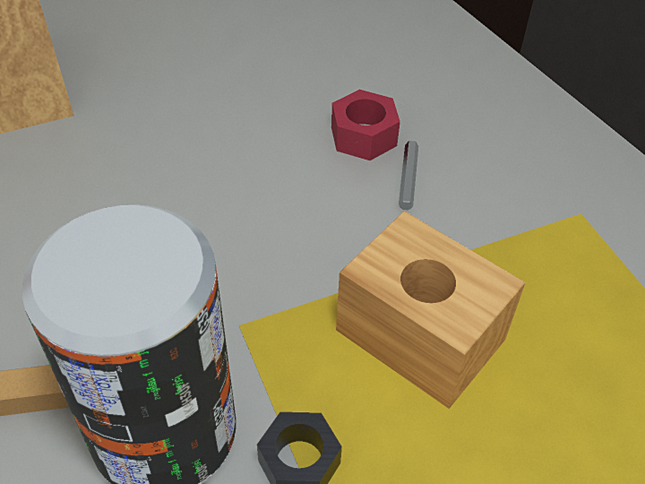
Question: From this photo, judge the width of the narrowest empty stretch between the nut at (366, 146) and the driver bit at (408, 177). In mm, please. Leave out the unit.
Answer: 5

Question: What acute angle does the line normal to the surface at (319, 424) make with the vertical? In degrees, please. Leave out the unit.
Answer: 1

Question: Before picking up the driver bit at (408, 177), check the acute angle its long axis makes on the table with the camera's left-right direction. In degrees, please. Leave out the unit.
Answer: 82

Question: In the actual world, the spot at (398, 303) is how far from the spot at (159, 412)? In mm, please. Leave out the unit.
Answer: 120

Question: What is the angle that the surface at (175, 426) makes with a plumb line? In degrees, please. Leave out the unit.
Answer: 0

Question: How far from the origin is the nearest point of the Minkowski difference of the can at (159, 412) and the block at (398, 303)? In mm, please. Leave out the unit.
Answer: 65

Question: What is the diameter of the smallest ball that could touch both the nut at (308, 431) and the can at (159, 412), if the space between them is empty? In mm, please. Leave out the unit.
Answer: 13

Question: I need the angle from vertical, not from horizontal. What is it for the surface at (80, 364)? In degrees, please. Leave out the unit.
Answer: 0

